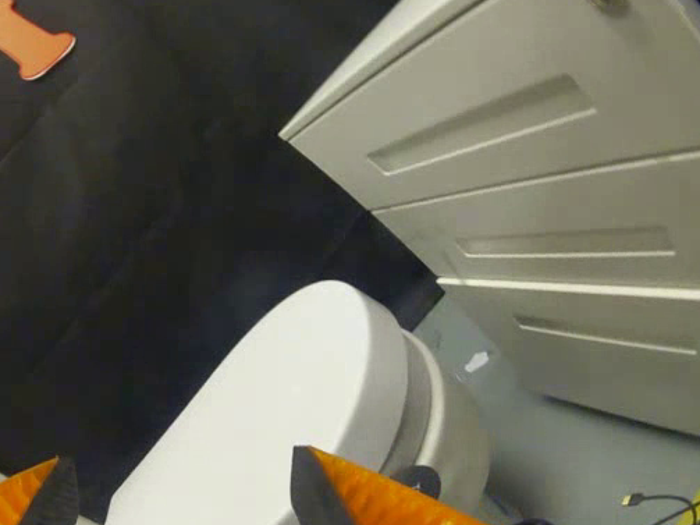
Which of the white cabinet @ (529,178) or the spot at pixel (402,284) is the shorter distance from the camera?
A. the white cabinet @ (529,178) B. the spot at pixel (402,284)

A.

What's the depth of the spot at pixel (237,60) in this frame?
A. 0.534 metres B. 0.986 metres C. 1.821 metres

B.

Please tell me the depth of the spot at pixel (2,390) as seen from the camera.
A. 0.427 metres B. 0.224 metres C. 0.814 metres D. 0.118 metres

C.

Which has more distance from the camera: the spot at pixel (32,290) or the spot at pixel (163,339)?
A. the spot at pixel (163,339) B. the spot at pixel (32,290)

A.

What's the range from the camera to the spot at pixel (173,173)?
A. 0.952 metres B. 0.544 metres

A.

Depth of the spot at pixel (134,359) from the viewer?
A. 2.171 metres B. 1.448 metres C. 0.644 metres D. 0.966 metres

D.

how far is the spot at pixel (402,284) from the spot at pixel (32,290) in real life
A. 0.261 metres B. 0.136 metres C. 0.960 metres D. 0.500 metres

C.

